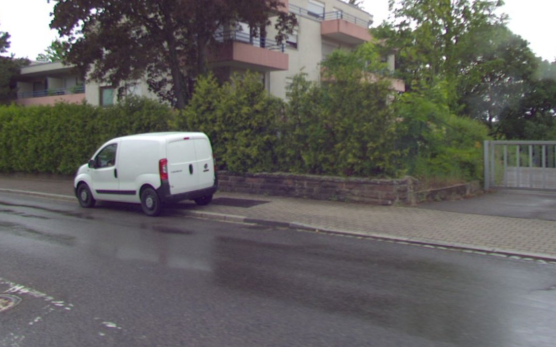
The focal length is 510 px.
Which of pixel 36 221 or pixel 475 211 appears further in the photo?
pixel 36 221

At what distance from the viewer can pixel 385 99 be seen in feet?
36.6

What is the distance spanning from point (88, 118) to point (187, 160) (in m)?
8.57

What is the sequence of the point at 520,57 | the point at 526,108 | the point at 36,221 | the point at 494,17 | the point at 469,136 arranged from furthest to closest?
the point at 526,108 > the point at 520,57 > the point at 494,17 > the point at 36,221 > the point at 469,136

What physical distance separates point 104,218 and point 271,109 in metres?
4.92

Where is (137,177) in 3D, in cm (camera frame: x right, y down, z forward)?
(-301, 7, 1082)

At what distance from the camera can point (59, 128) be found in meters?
18.8

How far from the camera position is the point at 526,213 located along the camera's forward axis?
9312mm

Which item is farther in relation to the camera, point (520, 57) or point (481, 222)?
point (520, 57)

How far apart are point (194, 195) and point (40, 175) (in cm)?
1237

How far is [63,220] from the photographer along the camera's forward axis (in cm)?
1888

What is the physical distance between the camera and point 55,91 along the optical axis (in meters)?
38.7

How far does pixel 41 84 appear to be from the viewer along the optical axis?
4069cm

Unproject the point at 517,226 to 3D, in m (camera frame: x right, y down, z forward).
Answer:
(3.93, 0.84, 8.45)

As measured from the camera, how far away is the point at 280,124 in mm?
12681

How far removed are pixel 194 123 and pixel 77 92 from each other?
25698 millimetres

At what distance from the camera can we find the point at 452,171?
39.3 feet

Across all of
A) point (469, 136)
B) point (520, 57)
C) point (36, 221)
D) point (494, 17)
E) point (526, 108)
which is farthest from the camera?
point (526, 108)

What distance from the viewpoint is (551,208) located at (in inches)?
381

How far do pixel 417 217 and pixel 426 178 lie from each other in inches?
99.6

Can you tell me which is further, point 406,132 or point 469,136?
point 469,136

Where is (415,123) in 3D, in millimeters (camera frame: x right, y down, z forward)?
(3596, -1279, 13223)

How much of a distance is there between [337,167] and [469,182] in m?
3.06
